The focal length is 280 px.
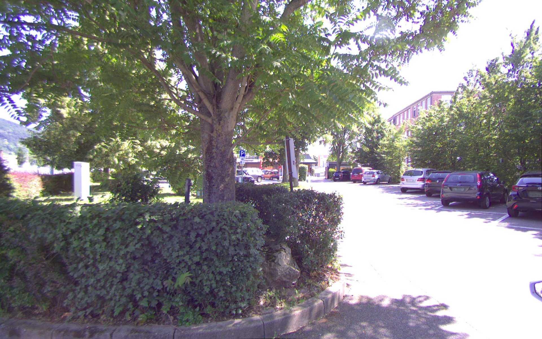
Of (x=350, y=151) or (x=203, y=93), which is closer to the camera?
(x=203, y=93)

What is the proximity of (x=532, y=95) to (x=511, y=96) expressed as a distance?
730 millimetres

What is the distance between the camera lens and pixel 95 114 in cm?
475

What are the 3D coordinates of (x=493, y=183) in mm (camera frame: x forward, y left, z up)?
(11895, -9442, -500)

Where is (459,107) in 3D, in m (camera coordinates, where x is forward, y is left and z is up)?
(17.99, -12.10, 4.00)

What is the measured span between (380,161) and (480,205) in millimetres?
24822

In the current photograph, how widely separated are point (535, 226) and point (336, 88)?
8.00 m

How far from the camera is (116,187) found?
4443mm

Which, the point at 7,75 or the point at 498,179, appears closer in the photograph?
the point at 7,75

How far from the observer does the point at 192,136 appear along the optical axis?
21.1 ft

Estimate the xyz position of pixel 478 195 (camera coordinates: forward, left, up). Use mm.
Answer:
(11025, -8128, -910)

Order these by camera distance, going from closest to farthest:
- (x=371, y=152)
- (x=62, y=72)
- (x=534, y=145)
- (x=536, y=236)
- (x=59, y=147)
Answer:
(x=62, y=72) < (x=536, y=236) < (x=534, y=145) < (x=59, y=147) < (x=371, y=152)

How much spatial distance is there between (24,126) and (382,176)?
95.0 feet

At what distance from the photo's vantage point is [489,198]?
13.1 m

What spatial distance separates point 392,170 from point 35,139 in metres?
28.6

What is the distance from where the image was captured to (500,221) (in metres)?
8.39

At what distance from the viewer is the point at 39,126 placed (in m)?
14.0

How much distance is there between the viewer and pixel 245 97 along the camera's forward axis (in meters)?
5.01

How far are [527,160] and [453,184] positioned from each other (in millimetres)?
4932

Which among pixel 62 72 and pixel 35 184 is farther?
pixel 35 184

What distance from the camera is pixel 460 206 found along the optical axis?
10.9m

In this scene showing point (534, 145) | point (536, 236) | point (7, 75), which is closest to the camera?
point (7, 75)

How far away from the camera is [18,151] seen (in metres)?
49.3
